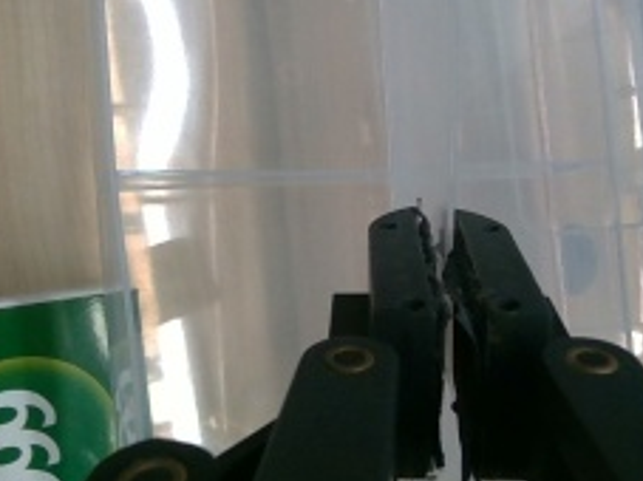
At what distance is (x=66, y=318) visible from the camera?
19.1 centimetres

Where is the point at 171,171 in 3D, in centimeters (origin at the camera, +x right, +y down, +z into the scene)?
(-6.7, -3.2, 28.6)

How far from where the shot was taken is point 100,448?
7.66 inches

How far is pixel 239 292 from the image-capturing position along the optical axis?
0.979 ft

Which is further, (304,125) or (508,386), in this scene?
(304,125)

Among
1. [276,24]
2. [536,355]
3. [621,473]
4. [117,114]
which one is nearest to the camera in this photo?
[621,473]

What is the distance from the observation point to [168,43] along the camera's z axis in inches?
11.35

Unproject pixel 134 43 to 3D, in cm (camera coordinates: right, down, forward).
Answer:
(-8.3, -8.8, 28.1)

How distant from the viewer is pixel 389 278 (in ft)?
0.292

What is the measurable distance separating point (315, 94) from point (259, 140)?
4.1 centimetres

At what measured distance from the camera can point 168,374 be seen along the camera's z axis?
0.283m

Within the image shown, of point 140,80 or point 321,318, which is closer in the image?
point 140,80

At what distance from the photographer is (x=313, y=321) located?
31.3 cm

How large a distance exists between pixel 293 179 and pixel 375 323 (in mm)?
236

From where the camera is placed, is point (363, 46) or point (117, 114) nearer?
point (117, 114)

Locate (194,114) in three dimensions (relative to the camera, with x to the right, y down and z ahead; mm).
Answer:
(-59, -59, 293)

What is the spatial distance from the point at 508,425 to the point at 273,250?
9.20 inches

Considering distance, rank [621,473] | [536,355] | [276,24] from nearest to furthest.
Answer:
1. [621,473]
2. [536,355]
3. [276,24]

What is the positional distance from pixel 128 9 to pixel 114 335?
0.158 m

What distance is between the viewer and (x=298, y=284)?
311mm

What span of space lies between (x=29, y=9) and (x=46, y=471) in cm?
18.4

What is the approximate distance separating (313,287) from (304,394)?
9.72 inches

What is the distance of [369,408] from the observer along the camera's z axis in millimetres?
64
